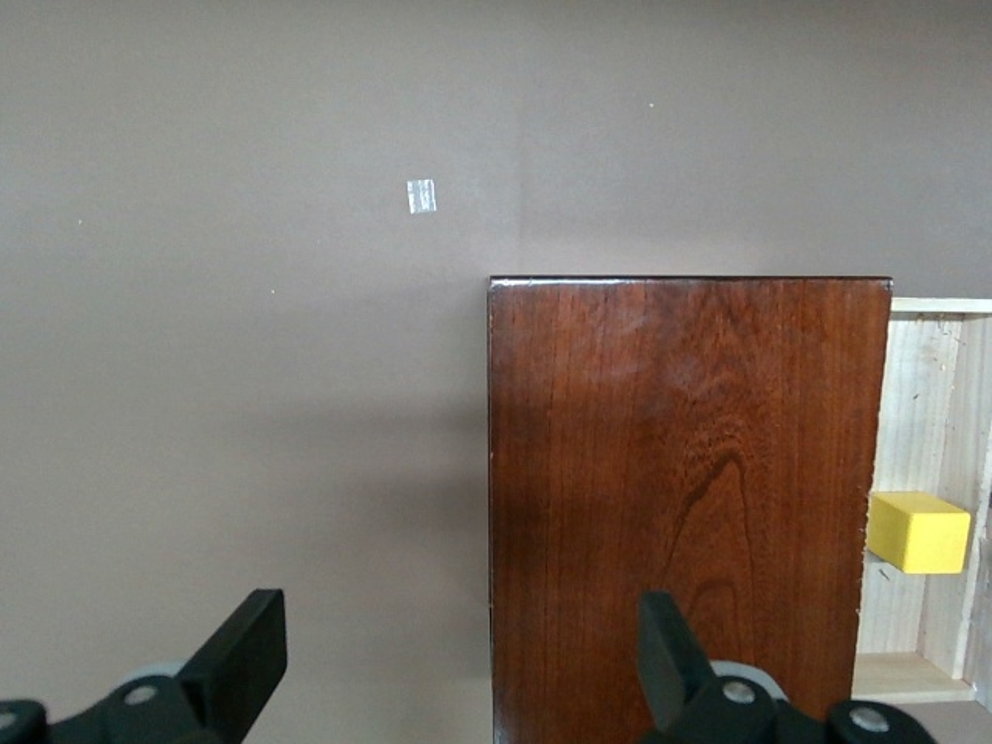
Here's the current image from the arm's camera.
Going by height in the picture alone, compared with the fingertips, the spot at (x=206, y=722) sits lower.
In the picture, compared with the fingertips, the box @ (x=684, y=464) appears higher.
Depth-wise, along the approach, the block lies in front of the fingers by 0.287m.
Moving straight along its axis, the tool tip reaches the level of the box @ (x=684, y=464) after 0.226m.
